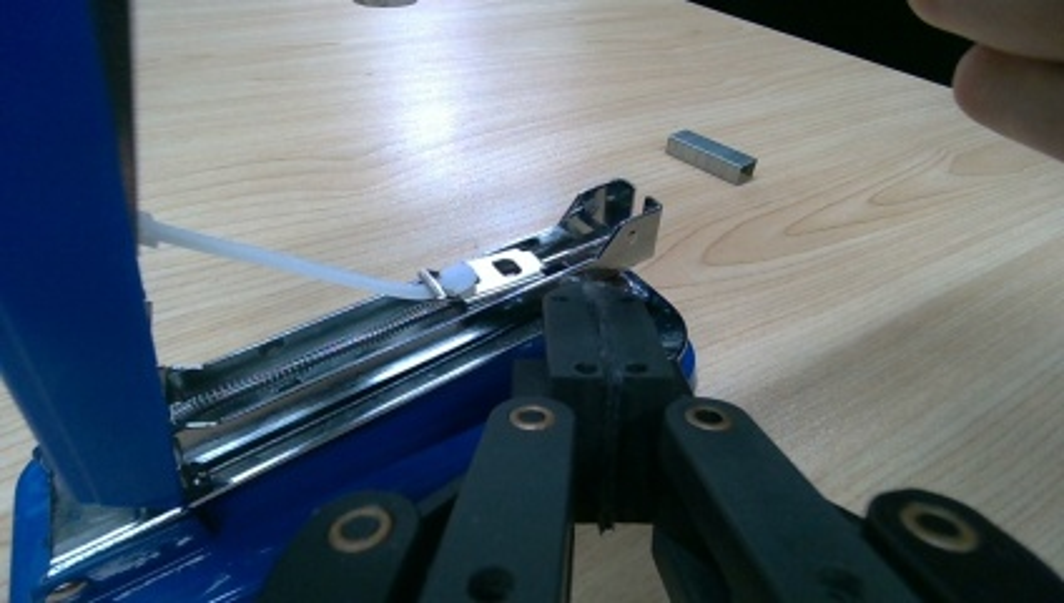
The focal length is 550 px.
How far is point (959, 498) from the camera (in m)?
0.113
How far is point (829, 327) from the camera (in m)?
0.153
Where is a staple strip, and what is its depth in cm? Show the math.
Position in the image: (713, 157)
Endpoints: (668, 136), (750, 174)
Size in the image = sqrt((750 - 668)^2 + (174 - 136)^2) = 90 px
Physical size: about 3.8 cm
Distance from the camera = focal length * physical size / size in the image = 550 * 3.8 / 90 = 23.2 cm
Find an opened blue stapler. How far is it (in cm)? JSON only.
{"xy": [377, 365], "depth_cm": 9.9}
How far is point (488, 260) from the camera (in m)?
0.100
